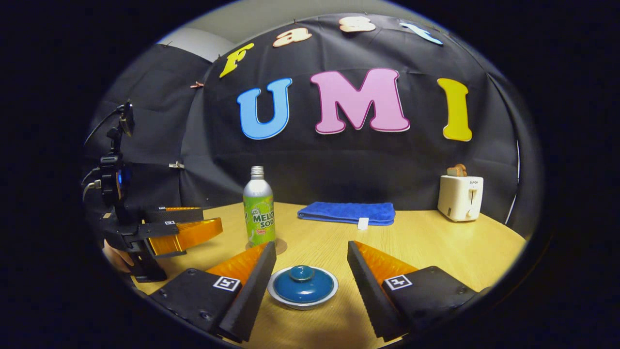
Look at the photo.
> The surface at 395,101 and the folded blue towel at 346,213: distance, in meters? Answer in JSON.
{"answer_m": 0.537}
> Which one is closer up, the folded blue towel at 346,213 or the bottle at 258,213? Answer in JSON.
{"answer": "bottle"}
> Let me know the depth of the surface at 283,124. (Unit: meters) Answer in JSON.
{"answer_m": 0.721}
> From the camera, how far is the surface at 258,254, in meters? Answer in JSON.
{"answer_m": 0.118}
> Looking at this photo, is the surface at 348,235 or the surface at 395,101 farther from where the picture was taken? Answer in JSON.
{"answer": "surface at 395,101"}
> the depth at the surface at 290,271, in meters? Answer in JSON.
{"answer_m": 0.139}
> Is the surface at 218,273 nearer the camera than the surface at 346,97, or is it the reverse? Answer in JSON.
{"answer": "surface at 218,273"}
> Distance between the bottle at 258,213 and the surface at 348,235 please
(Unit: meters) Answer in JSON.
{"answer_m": 0.255}
